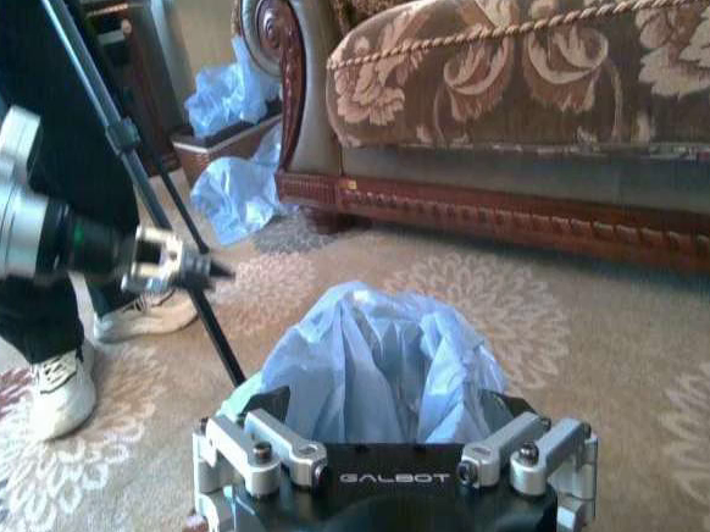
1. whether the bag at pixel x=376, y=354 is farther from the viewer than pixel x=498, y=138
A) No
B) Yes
A
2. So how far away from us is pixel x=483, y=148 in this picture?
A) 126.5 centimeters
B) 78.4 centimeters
B
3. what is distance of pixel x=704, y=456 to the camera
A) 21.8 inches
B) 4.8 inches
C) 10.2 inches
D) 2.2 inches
A
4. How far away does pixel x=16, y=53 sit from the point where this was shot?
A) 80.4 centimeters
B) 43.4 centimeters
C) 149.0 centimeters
A
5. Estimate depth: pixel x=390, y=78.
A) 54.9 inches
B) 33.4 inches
B
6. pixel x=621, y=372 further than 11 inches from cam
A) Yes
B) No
A
